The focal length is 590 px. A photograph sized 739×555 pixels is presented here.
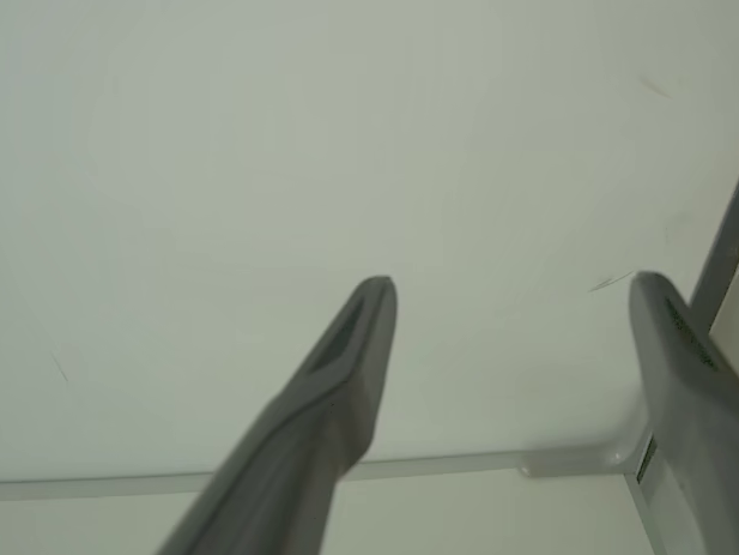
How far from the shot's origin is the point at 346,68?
550 mm

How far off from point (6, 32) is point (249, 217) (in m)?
0.25

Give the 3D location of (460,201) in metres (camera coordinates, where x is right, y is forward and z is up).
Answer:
(0.104, 0.654, 0.086)

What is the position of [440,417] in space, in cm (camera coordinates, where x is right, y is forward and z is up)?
(11.2, 91.3, -21.4)

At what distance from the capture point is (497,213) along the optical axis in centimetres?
66.5

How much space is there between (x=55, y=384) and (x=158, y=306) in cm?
19.5

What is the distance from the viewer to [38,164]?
0.61 meters

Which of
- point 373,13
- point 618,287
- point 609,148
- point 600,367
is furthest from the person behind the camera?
point 600,367

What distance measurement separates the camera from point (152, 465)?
95.4 centimetres

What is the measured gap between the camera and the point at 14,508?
83.4 centimetres

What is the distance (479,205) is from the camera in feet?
2.15

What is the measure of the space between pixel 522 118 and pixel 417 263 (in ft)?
0.71

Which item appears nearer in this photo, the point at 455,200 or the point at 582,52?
the point at 582,52

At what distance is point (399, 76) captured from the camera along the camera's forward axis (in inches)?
21.82

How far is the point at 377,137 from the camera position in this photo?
1.961ft

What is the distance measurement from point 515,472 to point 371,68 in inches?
23.64

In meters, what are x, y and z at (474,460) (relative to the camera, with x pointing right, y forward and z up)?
(0.158, 0.868, -0.269)

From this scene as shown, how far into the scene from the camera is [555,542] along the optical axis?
76.6 cm

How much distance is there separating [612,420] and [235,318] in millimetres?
581

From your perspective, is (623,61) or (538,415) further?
(538,415)

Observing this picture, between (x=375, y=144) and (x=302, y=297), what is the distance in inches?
8.95

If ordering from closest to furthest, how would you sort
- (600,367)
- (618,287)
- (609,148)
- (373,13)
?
1. (373,13)
2. (609,148)
3. (618,287)
4. (600,367)

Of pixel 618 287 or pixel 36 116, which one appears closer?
pixel 36 116
